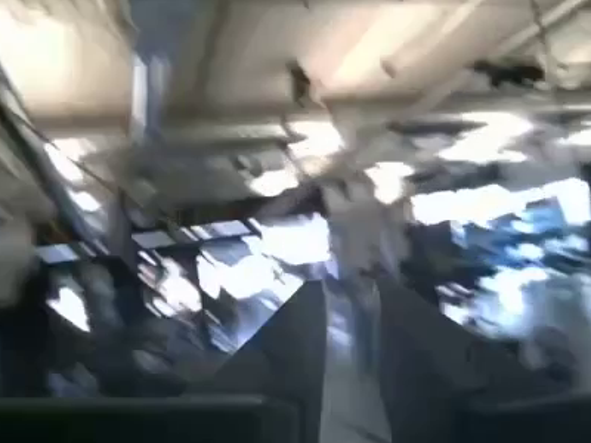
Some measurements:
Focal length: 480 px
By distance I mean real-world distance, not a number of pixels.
Length of the straight line joining point (384, 40) and point (339, 201)? -> 1.59 meters
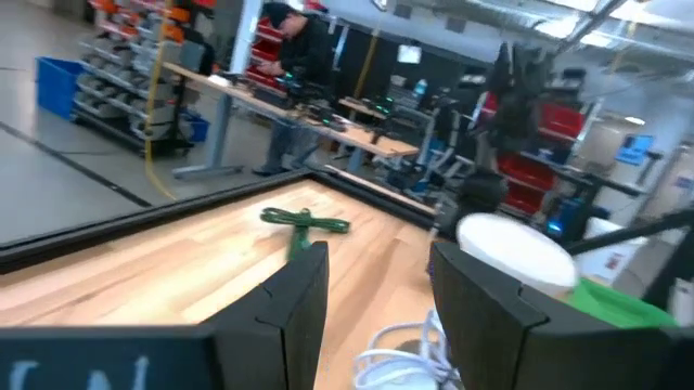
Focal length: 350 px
Length of the straight line joining point (321, 109) and point (65, 74)? -> 2.43 meters
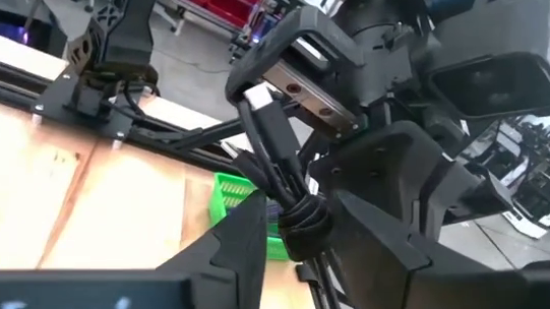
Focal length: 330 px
Length of the straight line joining point (199, 7) and point (221, 7)? -> 0.26 meters
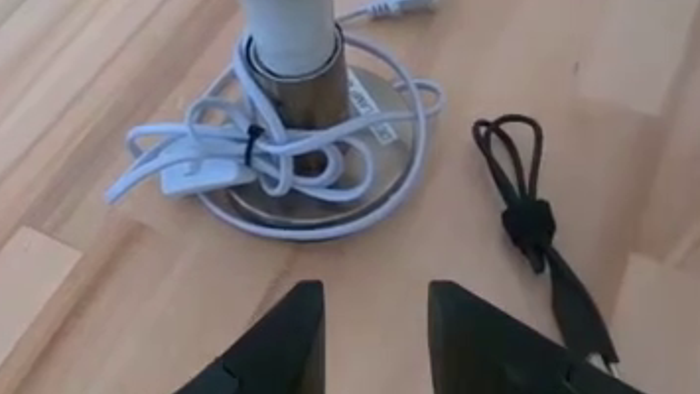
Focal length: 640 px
Length of the straight line joining point (525, 268) and point (637, 207)? -> 0.06 meters
